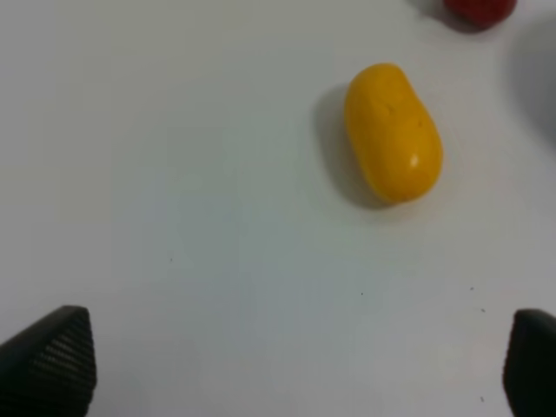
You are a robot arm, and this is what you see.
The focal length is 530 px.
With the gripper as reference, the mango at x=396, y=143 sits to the right.
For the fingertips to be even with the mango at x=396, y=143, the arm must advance 24.4 cm.
